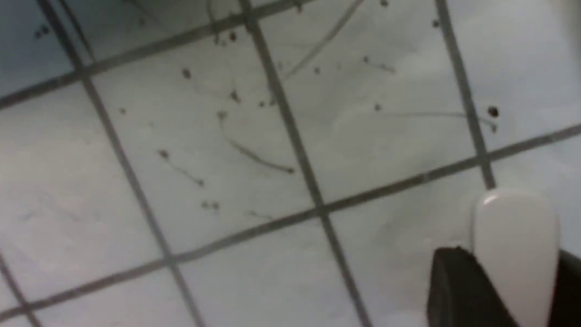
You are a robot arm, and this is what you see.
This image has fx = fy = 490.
The range from the camera to the spot at pixel (x=573, y=123) is 108mm.
The Euclidean distance from the spot at pixel (x=251, y=50) to the spot at pixel (x=38, y=57) measures 46mm.
The direct distance between the spot at pixel (x=573, y=123) and the spot at pixel (x=90, y=172) works out to 110mm.
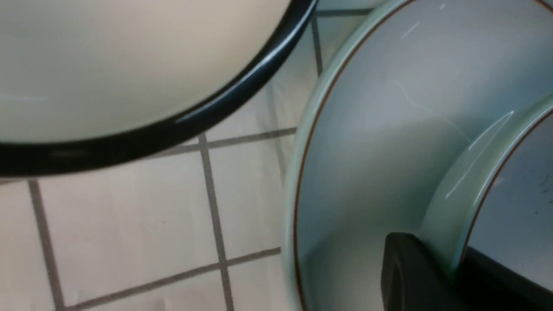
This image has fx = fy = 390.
The range from the camera to the spot at pixel (x=384, y=149) is 132mm.
The Euclidean distance from the spot at pixel (x=235, y=157) to the spot at pixel (x=395, y=265) measures 59mm.
The direct distance between the spot at pixel (x=396, y=170) and the spot at pixel (x=150, y=223) works out to 82mm.
